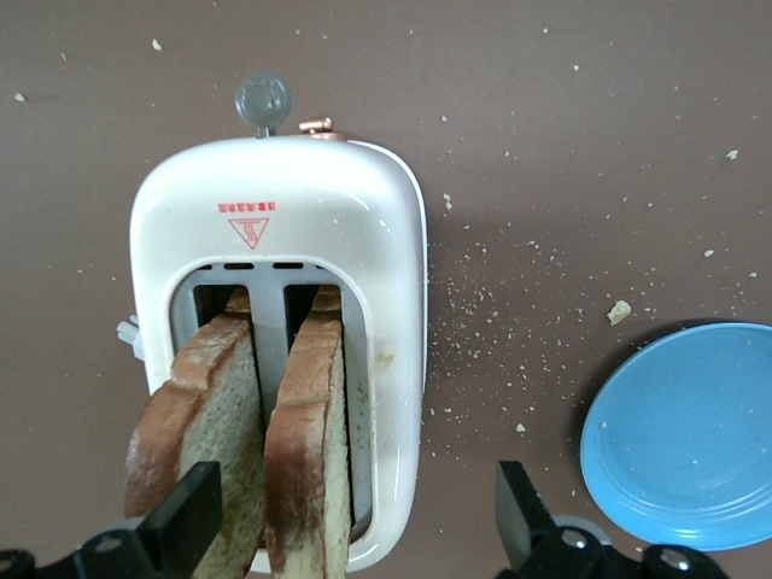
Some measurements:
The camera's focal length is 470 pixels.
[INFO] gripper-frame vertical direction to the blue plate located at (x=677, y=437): Down.
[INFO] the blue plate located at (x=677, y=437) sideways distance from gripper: Right by 242 millimeters.
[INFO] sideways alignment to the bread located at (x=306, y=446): Left by 16 millimeters.
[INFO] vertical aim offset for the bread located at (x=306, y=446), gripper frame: Up by 15 millimeters.
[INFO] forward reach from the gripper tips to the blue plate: 204 millimeters.
